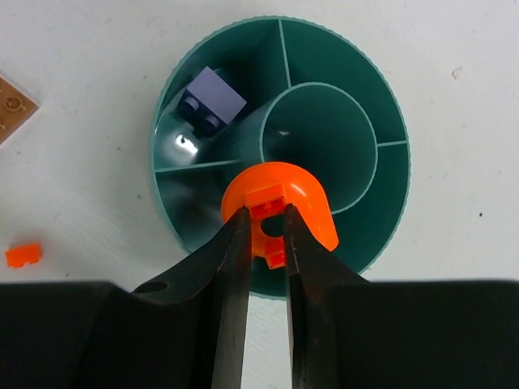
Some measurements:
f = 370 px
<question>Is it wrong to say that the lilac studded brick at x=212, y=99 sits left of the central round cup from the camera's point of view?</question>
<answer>no</answer>
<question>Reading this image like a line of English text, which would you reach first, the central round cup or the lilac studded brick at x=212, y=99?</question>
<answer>the lilac studded brick</answer>
